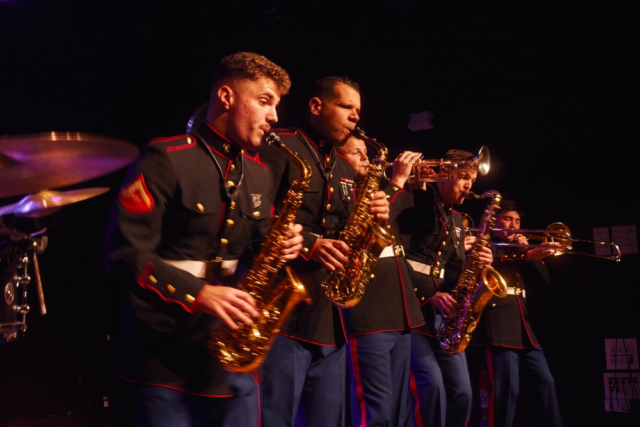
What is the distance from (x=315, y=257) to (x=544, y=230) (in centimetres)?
346

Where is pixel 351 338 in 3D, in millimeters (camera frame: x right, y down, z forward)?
(192, 757, 3500)

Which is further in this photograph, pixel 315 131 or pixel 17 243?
pixel 315 131

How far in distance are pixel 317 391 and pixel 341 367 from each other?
0.66 ft

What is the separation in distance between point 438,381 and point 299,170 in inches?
85.1

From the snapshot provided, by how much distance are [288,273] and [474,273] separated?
305cm

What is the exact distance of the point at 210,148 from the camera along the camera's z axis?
2396 mm

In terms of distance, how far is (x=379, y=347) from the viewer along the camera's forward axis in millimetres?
3459

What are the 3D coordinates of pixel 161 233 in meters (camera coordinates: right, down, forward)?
(-0.59, 0.07, 2.13)

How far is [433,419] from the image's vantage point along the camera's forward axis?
4.13 metres

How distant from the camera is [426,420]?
413 cm

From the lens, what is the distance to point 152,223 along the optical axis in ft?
6.64

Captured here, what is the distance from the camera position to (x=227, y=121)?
2.50 metres

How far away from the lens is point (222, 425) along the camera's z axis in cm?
203

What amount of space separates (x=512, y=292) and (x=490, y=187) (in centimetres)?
178

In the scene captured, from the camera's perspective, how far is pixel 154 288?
6.26ft

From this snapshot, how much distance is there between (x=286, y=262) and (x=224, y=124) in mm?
738

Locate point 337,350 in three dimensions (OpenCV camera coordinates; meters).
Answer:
(0.09, 0.71, 3.00)

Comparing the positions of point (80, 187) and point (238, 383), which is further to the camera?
point (80, 187)

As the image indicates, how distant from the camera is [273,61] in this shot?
603cm

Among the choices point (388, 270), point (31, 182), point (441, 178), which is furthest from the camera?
point (441, 178)

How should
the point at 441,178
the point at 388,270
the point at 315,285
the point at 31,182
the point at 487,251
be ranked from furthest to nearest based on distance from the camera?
1. the point at 487,251
2. the point at 441,178
3. the point at 388,270
4. the point at 315,285
5. the point at 31,182

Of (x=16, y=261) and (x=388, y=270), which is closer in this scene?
(x=16, y=261)
